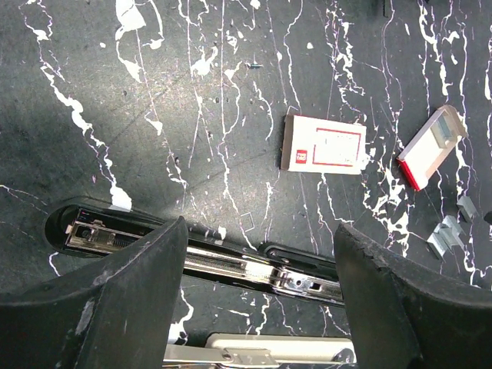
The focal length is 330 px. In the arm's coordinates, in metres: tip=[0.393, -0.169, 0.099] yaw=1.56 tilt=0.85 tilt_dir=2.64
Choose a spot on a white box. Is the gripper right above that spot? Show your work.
White box: at (324, 144)
Going straight down, the gripper lands at: (200, 197)
Offset right in the picture ≈ 0.090 m
Offset up in the picture ≈ 0.035 m
Picture right, in the arm's axes = (cos(yaw), sin(yaw)) = (cos(1.56), sin(1.56)) = (0.011, 1.000)
Picture up, in the arm's axes = (-sin(yaw), cos(yaw)) = (-1.000, 0.011)
Move = offset right × picture right + offset up × picture up = 0.090 × (0.011, 1.000) + 0.035 × (-1.000, 0.011) = (-0.034, 0.090) m
New position = tip + move = (0.393, -0.169) + (-0.034, 0.090) = (0.359, -0.079) m
Distance to move = √((-0.034)² + 0.090²) = 0.096 m
Lined up (within 0.02 m)? 0.096 ≥ 0.02, so no
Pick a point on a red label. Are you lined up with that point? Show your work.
Red label: at (301, 153)
Going straight down, the gripper lands at: (200, 197)
Offset right in the picture ≈ 0.070 m
Offset up in the picture ≈ 0.028 m
Picture right, in the arm's axes = (cos(yaw), sin(yaw)) = (cos(1.56), sin(1.56)) = (0.011, 1.000)
Picture up, in the arm's axes = (-sin(yaw), cos(yaw)) = (-1.000, 0.011)
Move = offset right × picture right + offset up × picture up = 0.070 × (0.011, 1.000) + 0.028 × (-1.000, 0.011) = (-0.027, 0.070) m
New position = tip + move = (0.393, -0.169) + (-0.027, 0.070) = (0.366, -0.099) m
Distance to move = √((-0.027)² + 0.070²) = 0.075 m
Lined up (within 0.02 m)? 0.075 ≥ 0.02, so no
